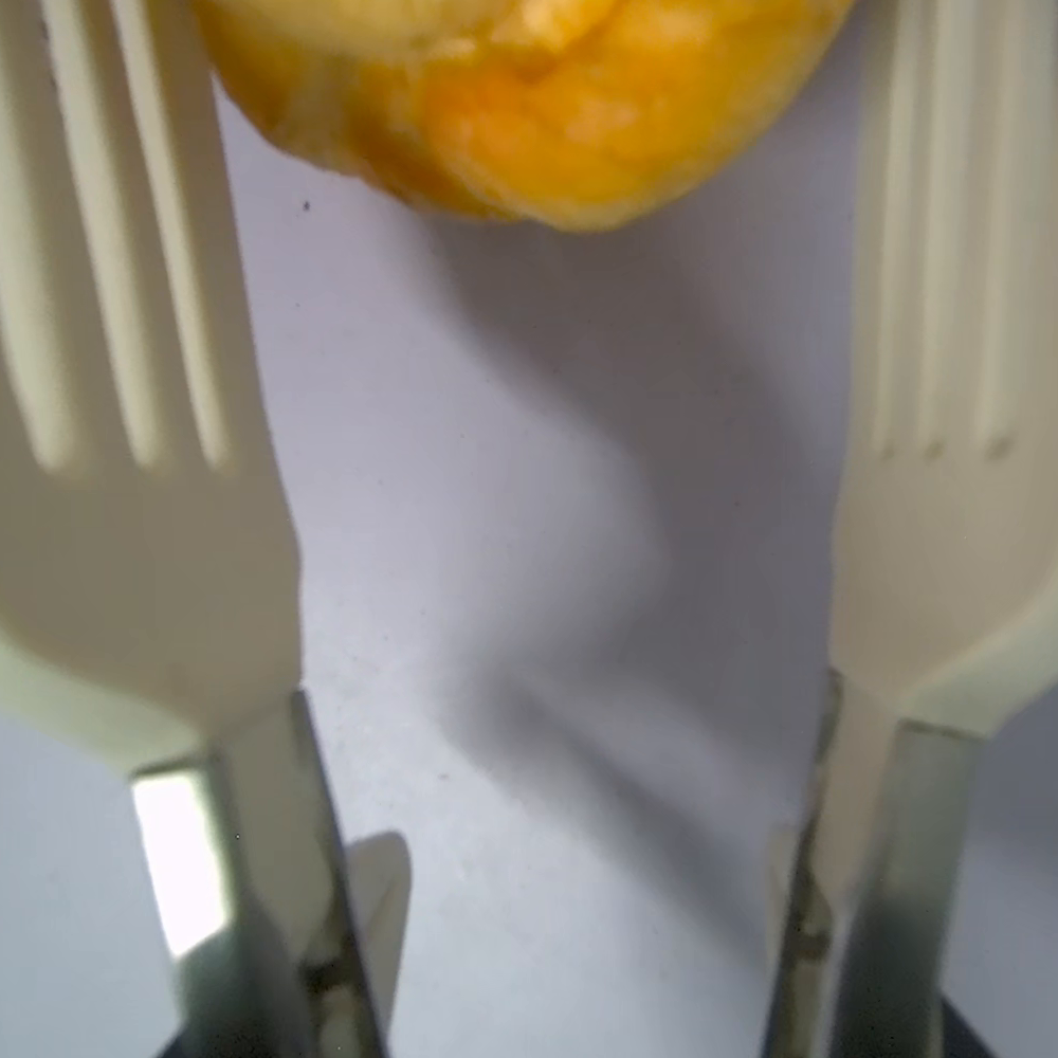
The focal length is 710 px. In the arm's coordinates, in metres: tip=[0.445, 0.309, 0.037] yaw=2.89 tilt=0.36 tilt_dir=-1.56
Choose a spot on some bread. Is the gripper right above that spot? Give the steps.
Bread: at (543, 46)
Going straight down, the gripper lands at: (601, 835)
Offset right in the picture: about -0.001 m
Offset up in the picture: about 0.089 m
Picture right, in the arm's axes = (cos(yaw), sin(yaw)) = (cos(2.89), sin(2.89)) = (-0.969, 0.249)
Picture up, in the arm's axes = (-sin(yaw), cos(yaw)) = (-0.249, -0.969)
Move = offset right * picture right + offset up * picture up = -0.001 * (-0.969, 0.249) + 0.089 * (-0.249, -0.969) = (-0.021, -0.086) m
Goal = tip + move = (0.445, 0.309) + (-0.021, -0.086) = (0.424, 0.223) m
Length of the move = sqrt((-0.021)^2 + (-0.086)^2) = 0.089 m
Lined up (within 0.02 m)? 0.089 >= 0.02, so no
